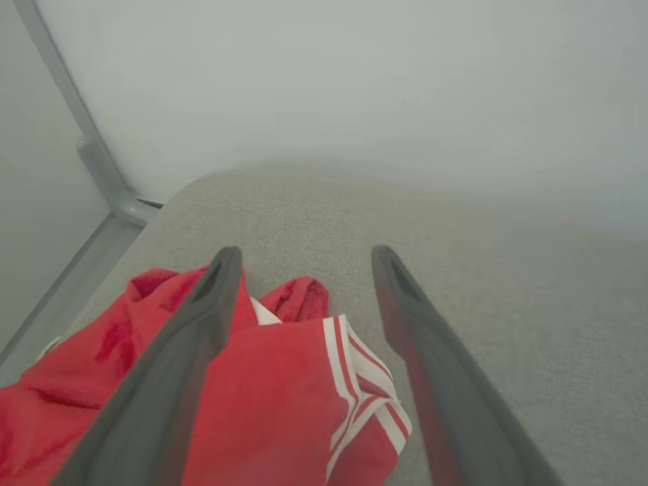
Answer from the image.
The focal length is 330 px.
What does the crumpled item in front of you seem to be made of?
Fabric
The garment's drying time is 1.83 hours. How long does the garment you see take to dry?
It takes 1.83 hours to dry.
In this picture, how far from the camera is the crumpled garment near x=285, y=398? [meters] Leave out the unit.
0.163
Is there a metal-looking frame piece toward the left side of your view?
Yes
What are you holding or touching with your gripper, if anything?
The gripper's fingers are open and don't appear to be gripping anything.
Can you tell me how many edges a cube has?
12 edges
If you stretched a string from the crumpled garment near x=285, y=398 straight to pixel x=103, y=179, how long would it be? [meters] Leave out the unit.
0.673
